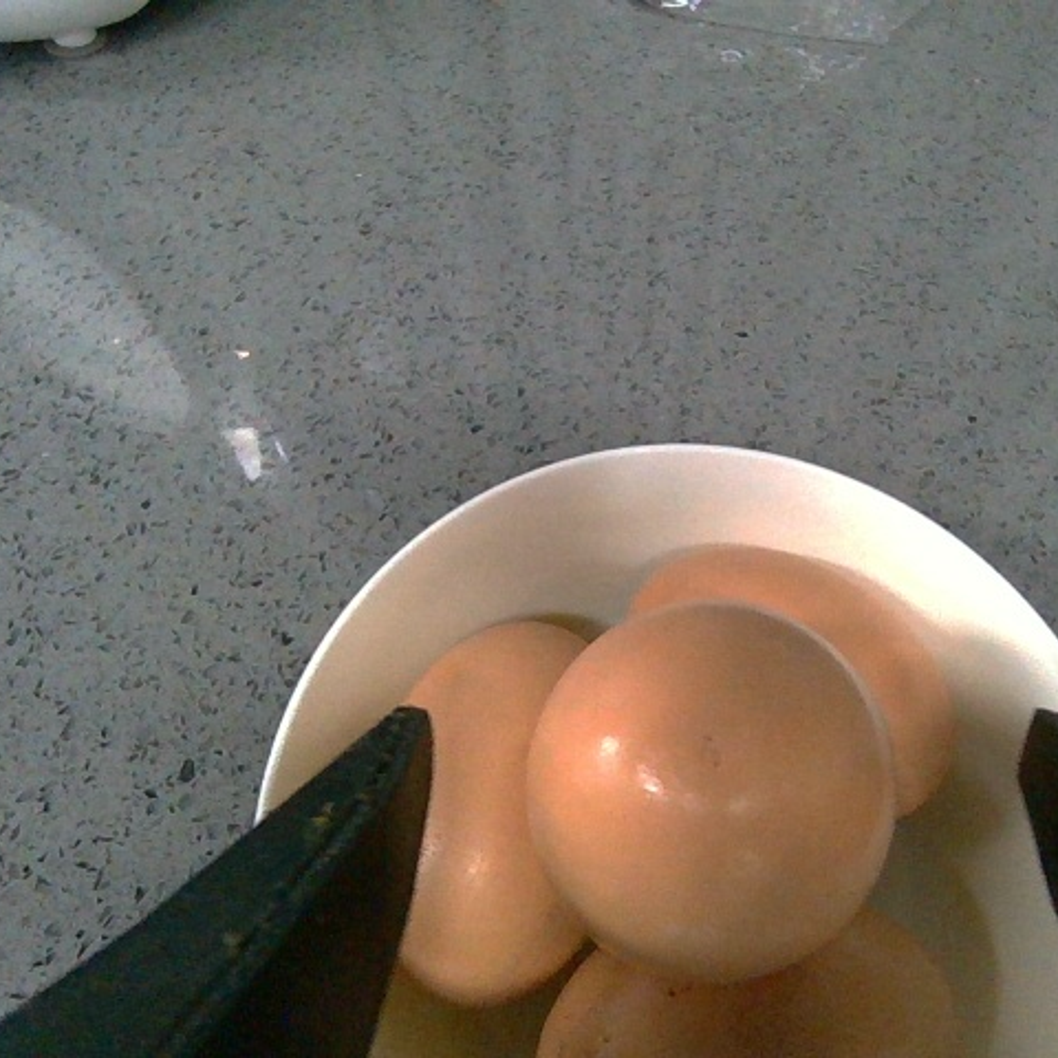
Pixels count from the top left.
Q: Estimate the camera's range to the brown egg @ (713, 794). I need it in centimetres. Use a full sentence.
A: The brown egg @ (713, 794) lies at roughly 8.5 centimetres from the camera.
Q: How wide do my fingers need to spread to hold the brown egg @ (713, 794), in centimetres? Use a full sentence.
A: From the image, the width of the brown egg @ (713, 794) is estimated at 3.9 centimetres.
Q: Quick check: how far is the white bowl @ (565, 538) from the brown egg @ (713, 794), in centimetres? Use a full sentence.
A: The direct distance between the white bowl @ (565, 538) and the brown egg @ (713, 794) works out to 6.9 centimetres.
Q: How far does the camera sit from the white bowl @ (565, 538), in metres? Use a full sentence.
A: The camera sees the white bowl @ (565, 538) at a depth of 0.146 metres.
